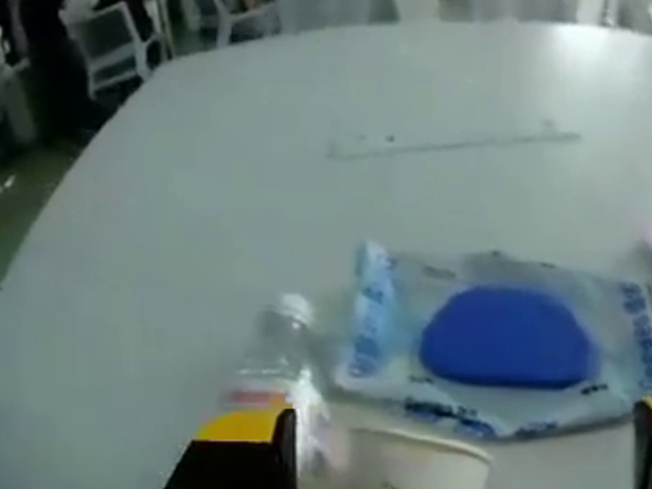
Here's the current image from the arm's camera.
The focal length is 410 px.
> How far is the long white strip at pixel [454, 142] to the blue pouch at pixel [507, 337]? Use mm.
258 mm
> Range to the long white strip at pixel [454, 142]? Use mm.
418 mm
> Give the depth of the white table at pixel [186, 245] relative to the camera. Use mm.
367 mm
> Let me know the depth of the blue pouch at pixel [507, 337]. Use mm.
227 mm
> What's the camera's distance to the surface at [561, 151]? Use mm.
380 mm
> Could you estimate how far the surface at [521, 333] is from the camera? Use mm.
226 mm
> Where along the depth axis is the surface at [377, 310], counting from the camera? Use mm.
256 mm
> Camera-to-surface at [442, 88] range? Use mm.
528 mm
